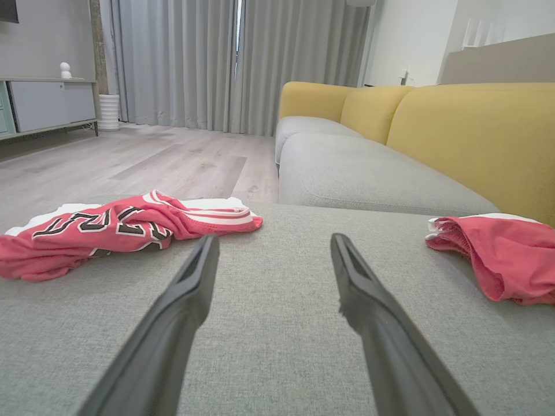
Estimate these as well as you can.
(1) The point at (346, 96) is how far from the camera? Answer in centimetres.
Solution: 274.8 cm
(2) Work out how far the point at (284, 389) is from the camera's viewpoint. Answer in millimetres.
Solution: 185 mm
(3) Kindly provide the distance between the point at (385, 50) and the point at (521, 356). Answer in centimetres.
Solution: 312.9 cm
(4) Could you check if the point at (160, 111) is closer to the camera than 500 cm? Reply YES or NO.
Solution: YES
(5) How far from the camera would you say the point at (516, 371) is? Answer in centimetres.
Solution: 21.1 cm
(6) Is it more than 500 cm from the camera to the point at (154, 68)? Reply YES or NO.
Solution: NO
